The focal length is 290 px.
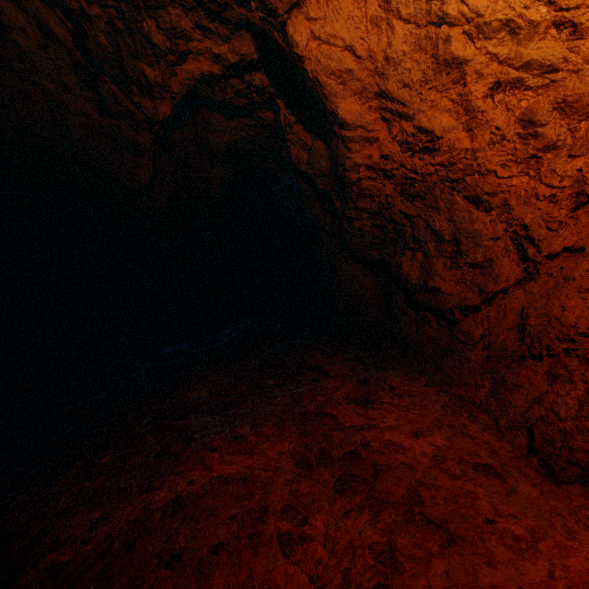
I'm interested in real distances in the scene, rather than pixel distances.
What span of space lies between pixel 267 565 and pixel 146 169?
4.40 meters

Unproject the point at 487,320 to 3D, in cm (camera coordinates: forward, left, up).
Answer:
(263, -172, -23)

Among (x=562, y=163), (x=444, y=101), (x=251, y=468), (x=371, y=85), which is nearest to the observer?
(x=251, y=468)

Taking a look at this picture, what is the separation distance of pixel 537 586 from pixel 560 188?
2.51 metres

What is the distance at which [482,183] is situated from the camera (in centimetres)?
279

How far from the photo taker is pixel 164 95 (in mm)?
3541

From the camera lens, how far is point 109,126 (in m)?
3.76

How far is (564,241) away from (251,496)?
9.34ft

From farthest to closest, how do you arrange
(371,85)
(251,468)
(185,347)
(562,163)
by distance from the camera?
1. (185,347)
2. (371,85)
3. (562,163)
4. (251,468)

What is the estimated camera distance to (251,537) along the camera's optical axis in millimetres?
1541

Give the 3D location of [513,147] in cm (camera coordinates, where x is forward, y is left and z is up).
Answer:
(251, -187, 125)

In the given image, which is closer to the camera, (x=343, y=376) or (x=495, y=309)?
(x=495, y=309)

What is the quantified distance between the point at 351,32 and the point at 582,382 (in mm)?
3591

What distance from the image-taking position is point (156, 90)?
11.5 ft

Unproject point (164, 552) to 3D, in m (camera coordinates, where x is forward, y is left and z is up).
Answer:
(1.50, 0.67, -1.32)

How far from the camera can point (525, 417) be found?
6.44ft

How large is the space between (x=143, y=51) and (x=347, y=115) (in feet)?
7.76

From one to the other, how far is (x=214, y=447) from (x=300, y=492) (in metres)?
0.72

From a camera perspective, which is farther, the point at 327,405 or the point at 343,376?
the point at 343,376

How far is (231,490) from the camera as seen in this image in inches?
70.9

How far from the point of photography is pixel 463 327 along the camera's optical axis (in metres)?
2.81

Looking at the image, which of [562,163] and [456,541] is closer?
[456,541]

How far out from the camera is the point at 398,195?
11.7 feet
